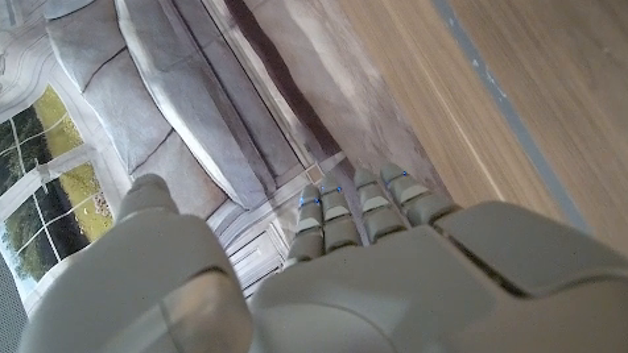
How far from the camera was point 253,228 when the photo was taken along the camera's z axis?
1.657 feet

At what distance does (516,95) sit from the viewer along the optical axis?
0.228 meters

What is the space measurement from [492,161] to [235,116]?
0.387 metres

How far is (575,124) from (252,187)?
1.346 ft

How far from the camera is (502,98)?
0.246 m

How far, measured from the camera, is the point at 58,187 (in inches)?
21.98

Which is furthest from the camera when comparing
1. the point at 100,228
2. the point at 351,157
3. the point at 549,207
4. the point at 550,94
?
the point at 100,228

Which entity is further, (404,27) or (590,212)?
(404,27)

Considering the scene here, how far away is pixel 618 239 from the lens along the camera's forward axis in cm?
21.1

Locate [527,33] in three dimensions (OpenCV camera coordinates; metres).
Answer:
(0.128, -0.080, 0.190)

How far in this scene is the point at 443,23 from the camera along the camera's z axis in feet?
0.878

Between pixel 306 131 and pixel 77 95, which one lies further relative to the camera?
pixel 77 95

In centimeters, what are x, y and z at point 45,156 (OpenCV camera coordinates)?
(-57.2, -4.0, 57.6)

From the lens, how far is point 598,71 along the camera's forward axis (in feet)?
0.533

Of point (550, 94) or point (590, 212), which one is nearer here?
point (550, 94)

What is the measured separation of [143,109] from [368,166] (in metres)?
0.437

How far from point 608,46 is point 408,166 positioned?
36.1cm

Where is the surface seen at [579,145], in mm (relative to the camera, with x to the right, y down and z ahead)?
(165, -18, 199)

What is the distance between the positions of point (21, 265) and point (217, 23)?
60.6cm

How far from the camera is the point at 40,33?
594mm

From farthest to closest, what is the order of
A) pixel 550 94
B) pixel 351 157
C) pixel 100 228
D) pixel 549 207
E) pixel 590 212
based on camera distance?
pixel 100 228, pixel 351 157, pixel 549 207, pixel 590 212, pixel 550 94

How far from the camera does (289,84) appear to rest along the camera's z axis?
20.72 inches

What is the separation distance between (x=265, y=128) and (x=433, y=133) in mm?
266
